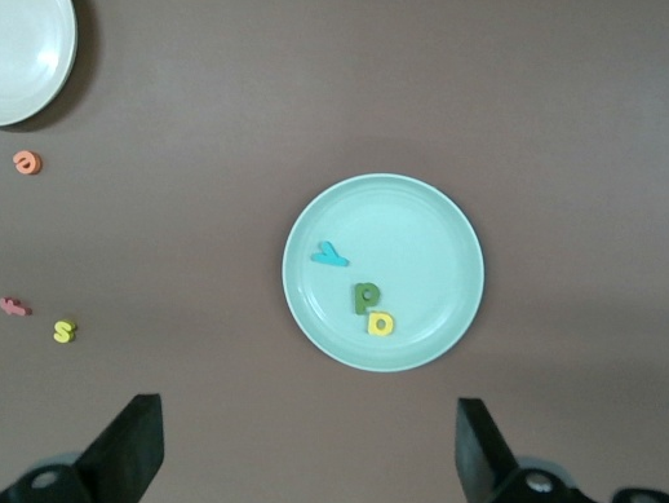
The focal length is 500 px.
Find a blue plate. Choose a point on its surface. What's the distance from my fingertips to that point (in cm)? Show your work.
Where the fingertips would meet: at (313, 409), depth: about 16.4 cm
Blue plate: at (385, 263), depth: about 51.4 cm
Ahead = object depth - fingertip depth = 51.4 - 16.4 = 35.0 cm
Right of the fingertips: about 5.0 cm
Down from the fingertips: about -2.3 cm
Straight-line distance = sqrt(ahead^2 + right^2 + down^2) = sqrt(35.0^2 + 5.0^2 + (-2.3)^2) = 35.4 cm
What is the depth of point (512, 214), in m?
0.497
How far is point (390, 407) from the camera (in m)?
0.531
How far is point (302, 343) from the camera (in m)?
0.537
